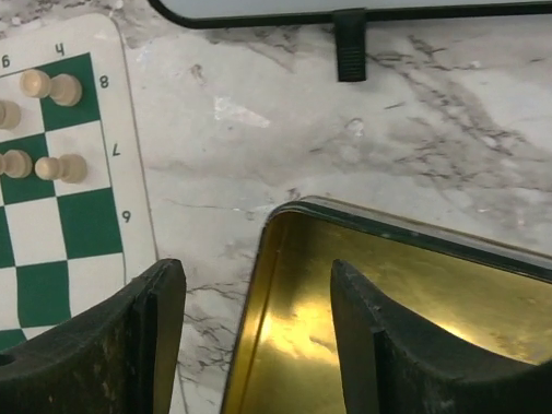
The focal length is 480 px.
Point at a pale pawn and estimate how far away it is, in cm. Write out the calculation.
Location: (66, 167)
Edge pixels: (35, 168), (86, 168)
Size in the image = 86 - 35 = 51 px
Real size ≈ 2.8 cm
Distance = focal length * real size / size in the image = 480 * 2.8 / 51 = 26.4 cm
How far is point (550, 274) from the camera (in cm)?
20.6
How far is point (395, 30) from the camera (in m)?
0.22
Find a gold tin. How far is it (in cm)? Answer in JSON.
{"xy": [526, 304], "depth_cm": 21.5}
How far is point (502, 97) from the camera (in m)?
0.21
